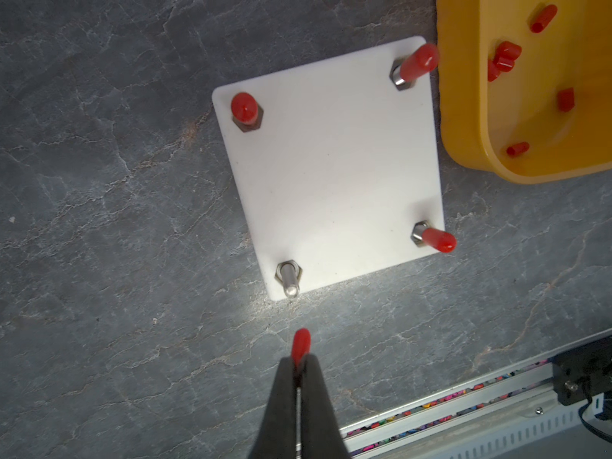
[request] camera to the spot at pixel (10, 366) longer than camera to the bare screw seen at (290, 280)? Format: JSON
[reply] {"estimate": true}
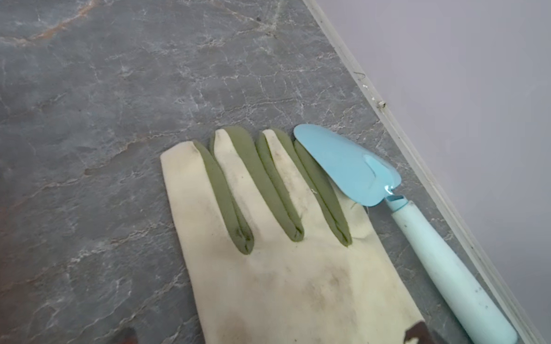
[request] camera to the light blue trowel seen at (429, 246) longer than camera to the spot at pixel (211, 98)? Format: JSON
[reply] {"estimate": false}
